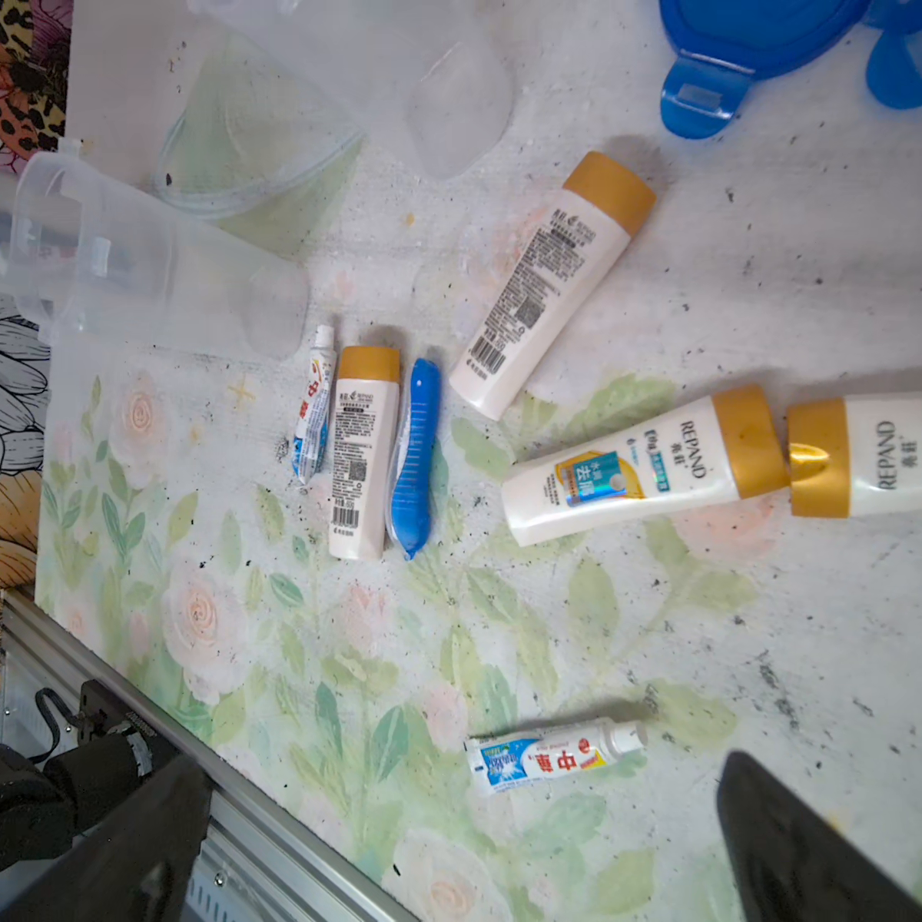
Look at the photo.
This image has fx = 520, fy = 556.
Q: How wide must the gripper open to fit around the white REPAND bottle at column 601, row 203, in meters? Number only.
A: 0.035
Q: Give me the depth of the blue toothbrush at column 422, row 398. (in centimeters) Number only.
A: 29.4
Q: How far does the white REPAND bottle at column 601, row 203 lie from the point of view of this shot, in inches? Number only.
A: 9.0
